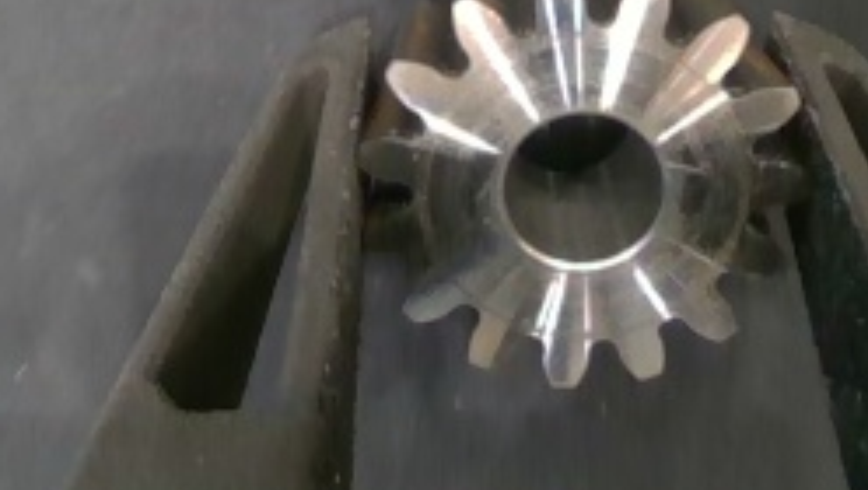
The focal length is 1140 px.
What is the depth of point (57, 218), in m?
0.140
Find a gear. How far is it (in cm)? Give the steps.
Position in the image: (575, 166)
Endpoints: (546, 367), (594, 20)
Apparent span = sqrt((594 - 546)**2 + (367 - 20)**2) = 350 px
True span ~ 3.4 cm
Depth = focal length * true span / apparent span = 1140 * 3.4 / 350 = 11.1 cm
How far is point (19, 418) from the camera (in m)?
0.148
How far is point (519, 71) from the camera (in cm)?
10.7
